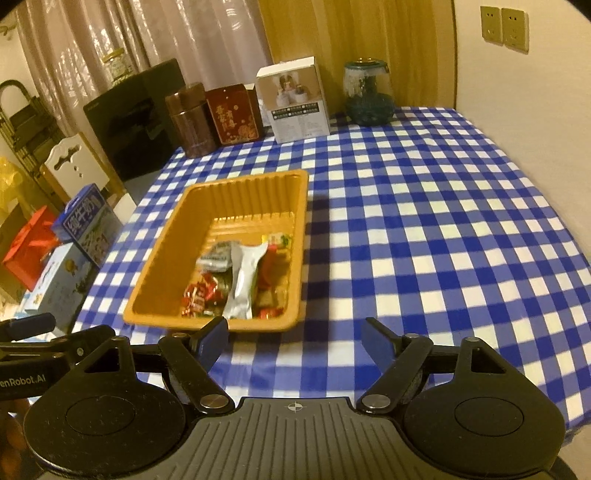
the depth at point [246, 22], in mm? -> About 1059 mm.
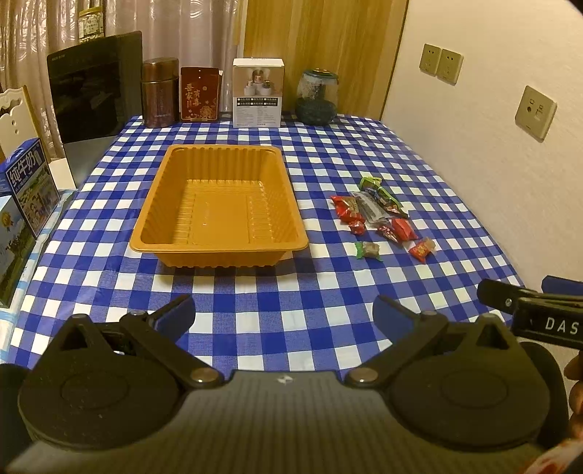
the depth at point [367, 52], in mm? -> About 724 mm.
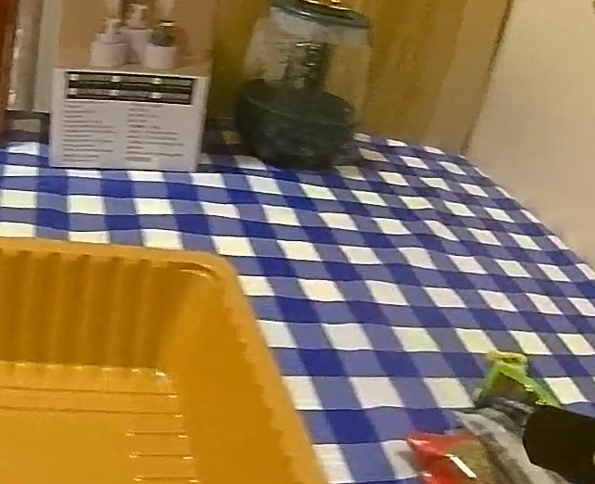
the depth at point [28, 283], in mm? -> About 346 mm.
